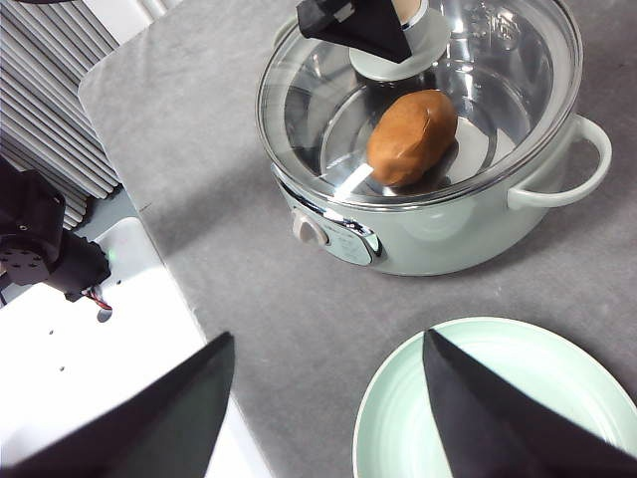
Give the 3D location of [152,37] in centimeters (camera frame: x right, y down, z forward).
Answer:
(-27.4, -31.5, 71.2)

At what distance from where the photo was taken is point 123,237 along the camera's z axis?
543mm

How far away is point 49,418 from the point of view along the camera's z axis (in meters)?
0.46

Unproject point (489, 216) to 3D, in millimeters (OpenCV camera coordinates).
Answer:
(111, -15, 311)

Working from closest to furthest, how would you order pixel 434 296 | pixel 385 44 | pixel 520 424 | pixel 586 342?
1. pixel 520 424
2. pixel 385 44
3. pixel 586 342
4. pixel 434 296

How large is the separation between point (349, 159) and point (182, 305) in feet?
0.76

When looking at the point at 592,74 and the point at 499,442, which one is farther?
the point at 592,74

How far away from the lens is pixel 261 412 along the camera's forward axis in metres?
0.40

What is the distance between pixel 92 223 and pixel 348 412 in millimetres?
1666

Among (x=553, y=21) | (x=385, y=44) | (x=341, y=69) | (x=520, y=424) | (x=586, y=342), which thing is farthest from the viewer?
(x=341, y=69)

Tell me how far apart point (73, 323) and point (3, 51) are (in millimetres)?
1109

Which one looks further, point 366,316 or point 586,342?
point 366,316

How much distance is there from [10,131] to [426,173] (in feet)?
4.85

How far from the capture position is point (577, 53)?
0.30m

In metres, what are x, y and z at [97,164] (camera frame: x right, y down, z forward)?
(-0.830, -0.263, 1.633)

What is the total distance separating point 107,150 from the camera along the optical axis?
623mm

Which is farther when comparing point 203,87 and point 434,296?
point 203,87

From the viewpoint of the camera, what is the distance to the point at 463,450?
0.10m

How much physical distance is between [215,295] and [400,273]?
0.661 ft

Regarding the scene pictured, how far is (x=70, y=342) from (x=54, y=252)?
4.48 inches

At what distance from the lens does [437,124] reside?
1.213 feet

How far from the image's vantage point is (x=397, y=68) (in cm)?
30.5

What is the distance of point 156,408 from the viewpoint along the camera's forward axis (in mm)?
83
